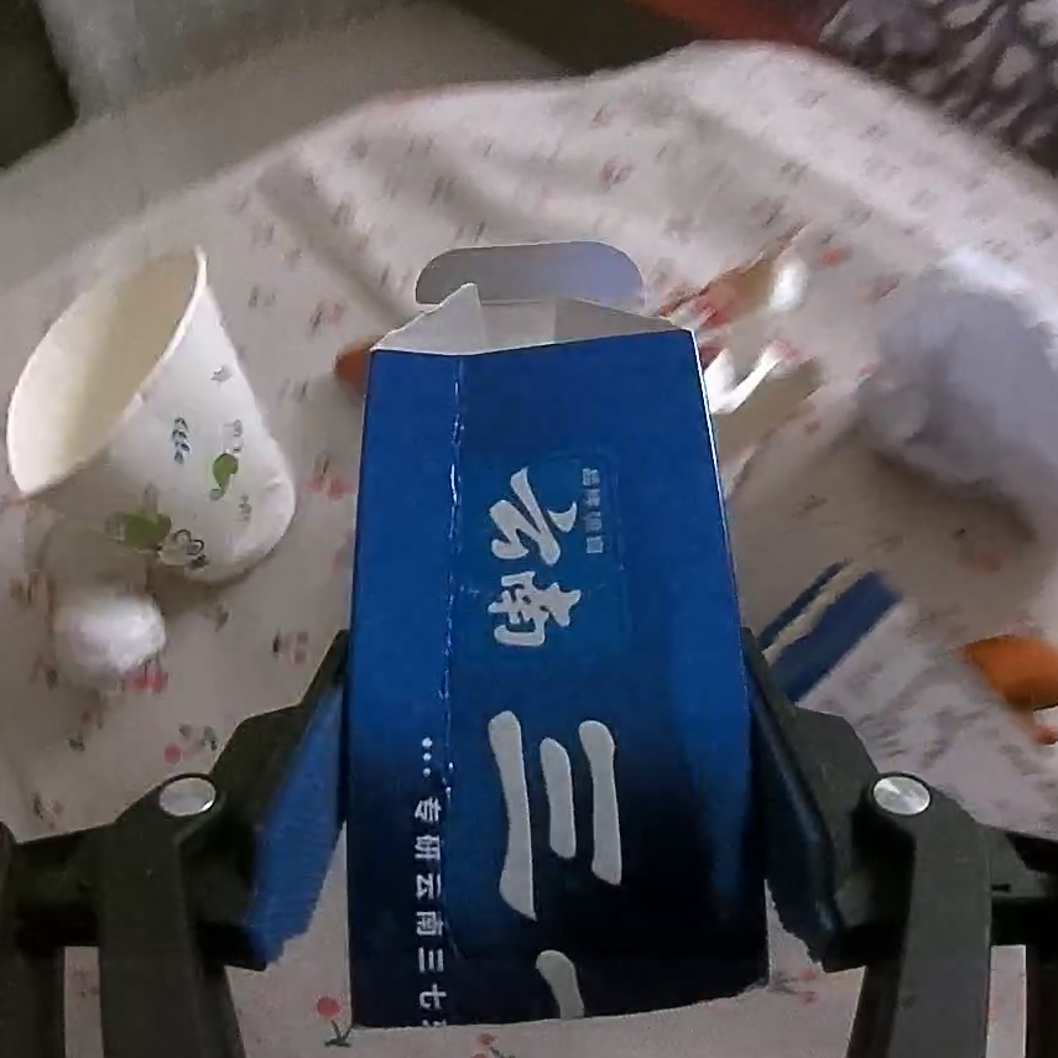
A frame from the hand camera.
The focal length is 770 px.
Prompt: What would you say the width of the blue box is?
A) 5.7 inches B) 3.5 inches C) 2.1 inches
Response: C) 2.1 inches

